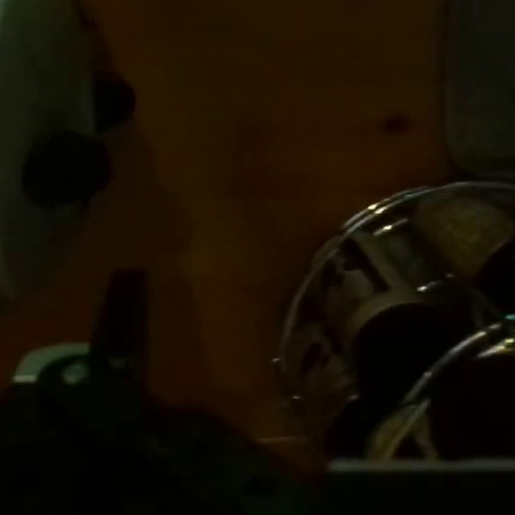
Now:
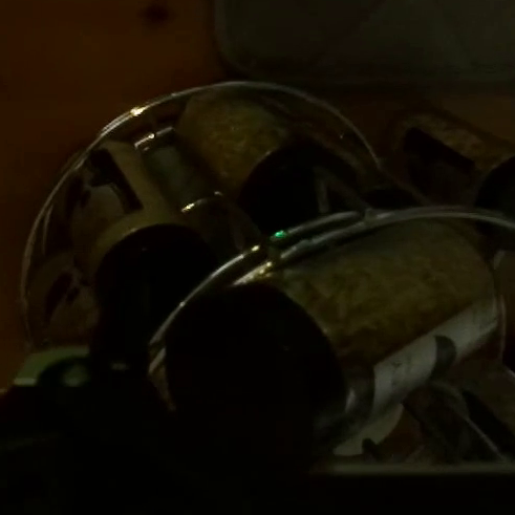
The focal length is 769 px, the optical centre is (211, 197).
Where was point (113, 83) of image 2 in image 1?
[358, 182]
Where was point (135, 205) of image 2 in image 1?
[383, 286]
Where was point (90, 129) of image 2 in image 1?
[338, 221]
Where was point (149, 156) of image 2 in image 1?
[384, 243]
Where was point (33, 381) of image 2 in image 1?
on the gripper
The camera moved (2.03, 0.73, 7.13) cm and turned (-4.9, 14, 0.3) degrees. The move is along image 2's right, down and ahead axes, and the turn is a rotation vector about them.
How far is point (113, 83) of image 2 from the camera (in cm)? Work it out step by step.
Match in image 1: (358, 182)
Lens distortion: small
Corrected for the turn = (358, 182) rotated by (4.9, -14, -0.3) degrees = (168, 116)
Disparity in x = 168 - 113 = 55 px
Pixels from centre = 168 - 211 = -43 px
Depth = (focal length · move right - pixels from centre · move ahead) / disparity = (769 · 2.03 - (-43) · 7.13) / 55 = (1561.07 - (-306.59)) / 55 = 1867.66 / 55 = 34.0 cm
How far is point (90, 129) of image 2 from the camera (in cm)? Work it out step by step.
Match in image 1: (338, 221)
Lens distortion: small
Corrected for the turn = (338, 221) rotated by (4.9, -14, -0.3) degrees = (149, 155)
Disparity in x = 149 - 90 = 59 px
Pixels from centre = 149 - 211 = -62 px
Depth = (focal length · move right - pixels from centre · move ahead) / disparity = (769 · 2.03 - (-62) · 7.13) / 59 = (1561.07 - (-442.06)) / 59 = 2003.13 / 59 = 34.0 cm
